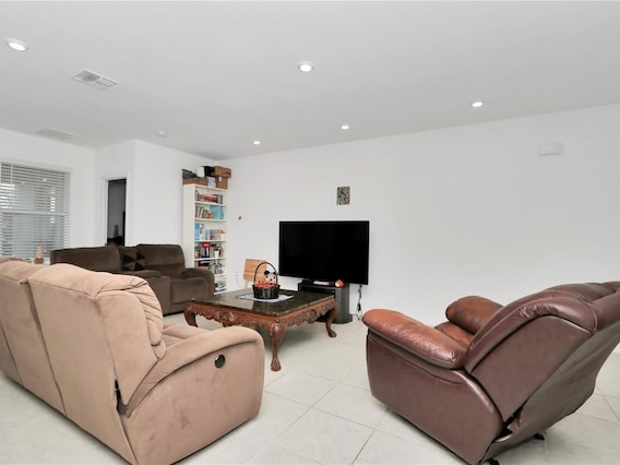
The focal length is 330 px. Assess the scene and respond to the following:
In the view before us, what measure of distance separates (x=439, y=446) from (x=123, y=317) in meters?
1.67

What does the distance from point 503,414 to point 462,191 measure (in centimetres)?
294

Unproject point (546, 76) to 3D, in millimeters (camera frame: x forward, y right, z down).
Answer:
(2701, 1939, -1277)

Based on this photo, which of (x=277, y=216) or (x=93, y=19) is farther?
(x=277, y=216)

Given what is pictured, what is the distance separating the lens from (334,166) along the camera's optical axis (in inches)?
185

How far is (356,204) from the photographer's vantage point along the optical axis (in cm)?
452

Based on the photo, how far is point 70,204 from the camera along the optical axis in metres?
4.97

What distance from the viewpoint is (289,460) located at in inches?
63.2

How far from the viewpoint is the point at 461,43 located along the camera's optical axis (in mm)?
2255

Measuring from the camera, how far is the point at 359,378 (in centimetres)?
253

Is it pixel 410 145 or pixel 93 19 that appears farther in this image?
pixel 410 145

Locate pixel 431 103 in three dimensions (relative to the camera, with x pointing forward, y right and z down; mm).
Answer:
(3253, 1204, -1281)

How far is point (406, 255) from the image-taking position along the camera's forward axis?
4.16 metres

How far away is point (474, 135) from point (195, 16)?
317cm

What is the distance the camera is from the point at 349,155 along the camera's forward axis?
458 cm

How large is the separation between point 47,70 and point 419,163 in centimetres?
384

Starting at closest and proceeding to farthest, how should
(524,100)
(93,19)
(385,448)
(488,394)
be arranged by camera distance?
(488,394), (385,448), (93,19), (524,100)

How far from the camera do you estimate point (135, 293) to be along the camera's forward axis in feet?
4.54

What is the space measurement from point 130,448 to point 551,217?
4.03 meters

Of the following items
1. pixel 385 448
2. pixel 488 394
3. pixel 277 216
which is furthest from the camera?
pixel 277 216

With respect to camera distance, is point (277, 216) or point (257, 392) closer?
point (257, 392)

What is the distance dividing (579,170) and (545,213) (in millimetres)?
512

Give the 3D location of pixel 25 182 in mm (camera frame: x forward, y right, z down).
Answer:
(4549, -3948, -692)
